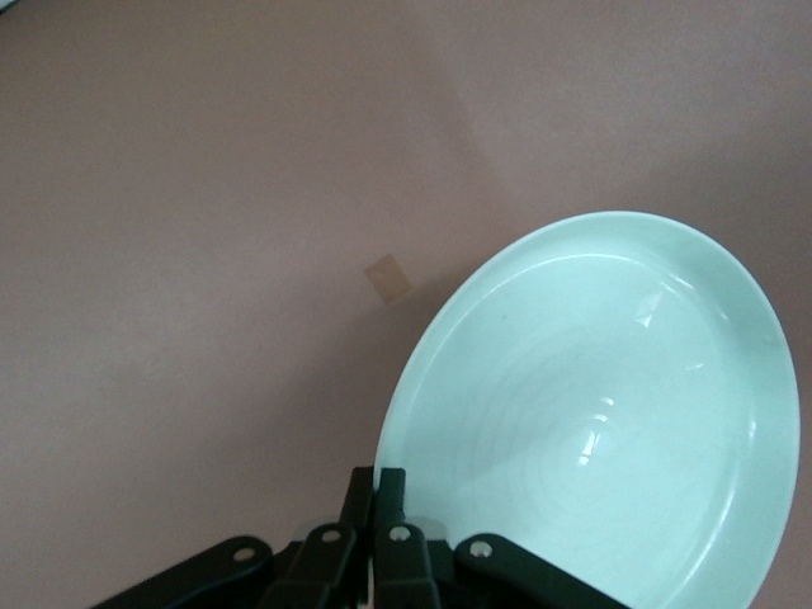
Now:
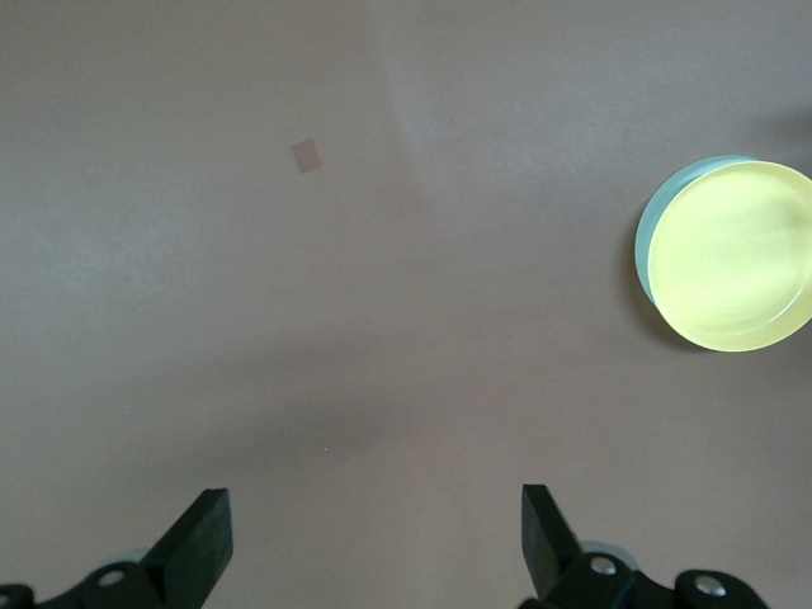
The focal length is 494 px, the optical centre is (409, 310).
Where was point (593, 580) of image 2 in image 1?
on the gripper
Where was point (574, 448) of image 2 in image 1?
out of view
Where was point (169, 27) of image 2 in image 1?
[161, 150]
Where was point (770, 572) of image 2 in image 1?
out of view
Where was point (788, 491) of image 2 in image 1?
out of view
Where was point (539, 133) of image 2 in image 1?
[742, 164]
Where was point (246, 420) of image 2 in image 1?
out of view
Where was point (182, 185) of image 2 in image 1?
[231, 355]
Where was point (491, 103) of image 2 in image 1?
[654, 137]
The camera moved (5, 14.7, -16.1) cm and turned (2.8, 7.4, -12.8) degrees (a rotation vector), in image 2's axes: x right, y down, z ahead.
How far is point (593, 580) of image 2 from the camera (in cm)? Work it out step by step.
Same point in image 1: it moves with the camera, so can't triangulate
Depth by eye ≈ 9.9 cm
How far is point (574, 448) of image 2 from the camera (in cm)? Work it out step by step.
Same point in image 1: out of view, so can't triangulate
Depth by eye ≈ 54.6 cm
